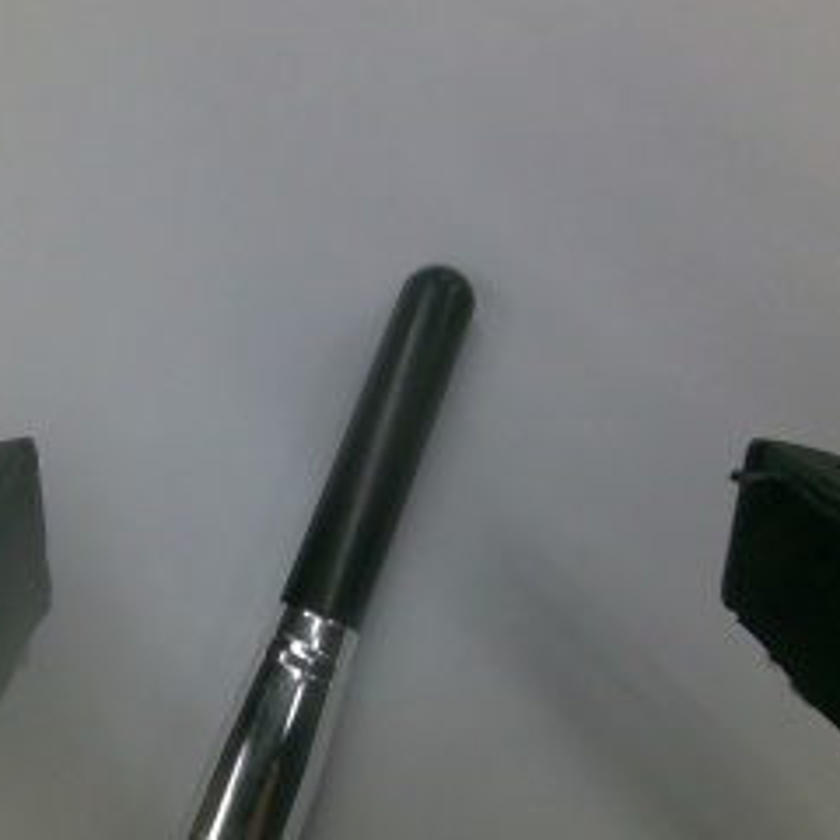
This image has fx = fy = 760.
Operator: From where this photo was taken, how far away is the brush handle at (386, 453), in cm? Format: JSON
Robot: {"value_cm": 15.1}
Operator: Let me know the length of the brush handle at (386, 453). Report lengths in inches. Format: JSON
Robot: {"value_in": 2.9}
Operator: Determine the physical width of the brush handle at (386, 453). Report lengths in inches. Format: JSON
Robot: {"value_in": 0.6}
